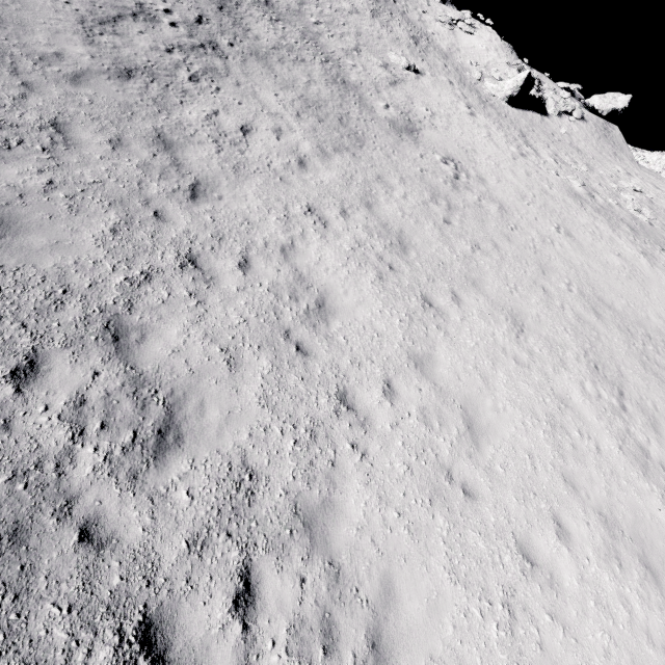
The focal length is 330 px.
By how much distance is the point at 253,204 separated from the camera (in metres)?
8.62

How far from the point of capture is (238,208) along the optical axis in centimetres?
829

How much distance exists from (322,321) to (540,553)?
19.7 ft

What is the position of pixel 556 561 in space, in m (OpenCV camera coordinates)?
(4.06, 4.16, 6.04)

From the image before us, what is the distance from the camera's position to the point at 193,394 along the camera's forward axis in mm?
5312

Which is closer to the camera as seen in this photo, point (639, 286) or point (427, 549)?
point (427, 549)

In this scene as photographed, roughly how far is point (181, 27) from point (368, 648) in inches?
732

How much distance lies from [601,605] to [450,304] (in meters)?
6.72

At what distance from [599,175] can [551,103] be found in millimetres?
10677

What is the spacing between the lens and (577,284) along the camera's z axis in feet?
41.0

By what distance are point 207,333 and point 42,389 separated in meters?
2.38

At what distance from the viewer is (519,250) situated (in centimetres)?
1253

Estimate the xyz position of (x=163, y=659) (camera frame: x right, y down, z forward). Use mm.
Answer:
(-1819, 3520, 3582)

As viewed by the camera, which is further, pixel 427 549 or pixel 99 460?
pixel 427 549

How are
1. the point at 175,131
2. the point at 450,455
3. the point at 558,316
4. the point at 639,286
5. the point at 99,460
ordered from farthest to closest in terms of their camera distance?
the point at 639,286 → the point at 558,316 → the point at 175,131 → the point at 450,455 → the point at 99,460

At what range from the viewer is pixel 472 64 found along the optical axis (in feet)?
93.8

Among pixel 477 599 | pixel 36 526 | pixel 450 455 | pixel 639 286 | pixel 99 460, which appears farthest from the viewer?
pixel 639 286

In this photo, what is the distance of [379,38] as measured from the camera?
76.4ft

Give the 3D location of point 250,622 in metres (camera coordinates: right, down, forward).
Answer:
(-1.00, 3.56, 4.08)

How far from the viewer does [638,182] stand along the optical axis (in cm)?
2627

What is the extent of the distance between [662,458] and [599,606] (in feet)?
15.6

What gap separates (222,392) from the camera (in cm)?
554

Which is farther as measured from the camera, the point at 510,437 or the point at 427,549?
the point at 510,437
